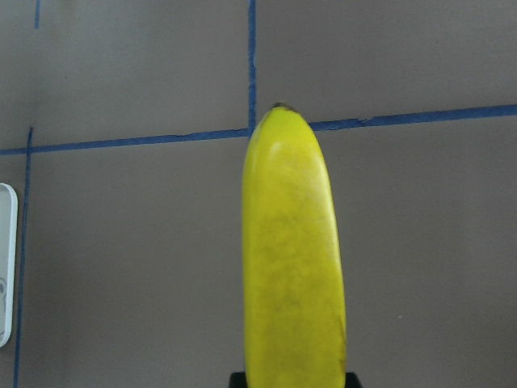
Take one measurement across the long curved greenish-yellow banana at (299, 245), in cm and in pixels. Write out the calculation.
Physical size: about 3.2 cm
Opposite edges: (243, 247), (338, 245)
Apparent size = sqrt((338 - 243)^2 + (247 - 245)^2) = 95 px
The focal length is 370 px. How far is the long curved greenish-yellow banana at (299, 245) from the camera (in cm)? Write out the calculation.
Distance = focal length * physical size / apparent size = 370 * 3.2 / 95 = 12.5 cm
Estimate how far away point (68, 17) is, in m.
0.594
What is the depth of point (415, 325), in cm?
36.2
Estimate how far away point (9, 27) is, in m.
0.655
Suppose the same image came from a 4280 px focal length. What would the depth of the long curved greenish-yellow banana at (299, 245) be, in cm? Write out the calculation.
Distance = focal length * physical size / apparent size = 4280 * 3.2 / 95 = 144.2 cm
